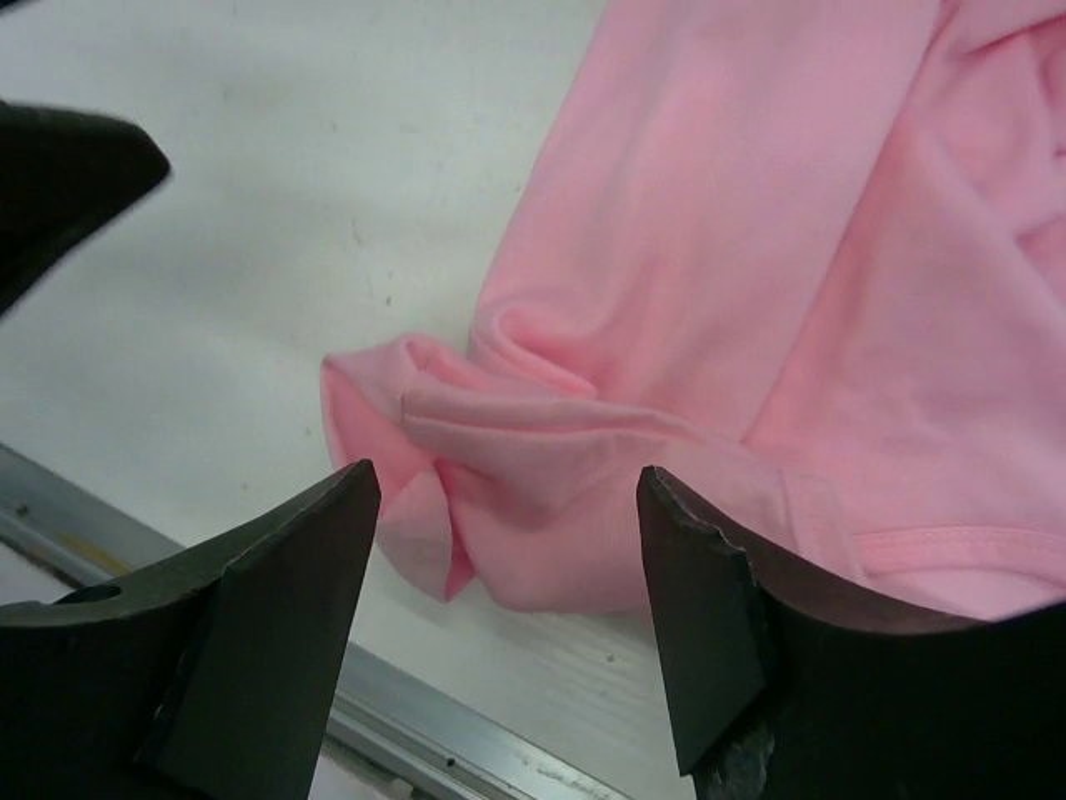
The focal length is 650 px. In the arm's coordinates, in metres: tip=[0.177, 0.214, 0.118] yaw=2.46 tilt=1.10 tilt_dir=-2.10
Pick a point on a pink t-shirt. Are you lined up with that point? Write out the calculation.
Pink t-shirt: pixel (775, 284)
Spot straight below the gripper: (571, 498)
Error right in the picture ≈ 0.069 m
Error up in the picture ≈ 0.078 m
Picture right, in the arm's axes = (cos(yaw), sin(yaw)) = (cos(2.46), sin(2.46)) = (-0.777, 0.630)
Picture up, in the arm's axes = (-sin(yaw), cos(yaw)) = (-0.630, -0.777)
Move = error right · picture right + error up · picture up = 0.069 · (-0.777, 0.630) + 0.078 · (-0.630, -0.777) = (-0.103, -0.017) m
New position = tip + move = (0.177, 0.214) + (-0.103, -0.017) = (0.074, 0.197) m
Distance to move = √((-0.103)² + (-0.017)²) = 0.104 m
Lined up (within 0.02 m)? 0.104 ≥ 0.02, so no
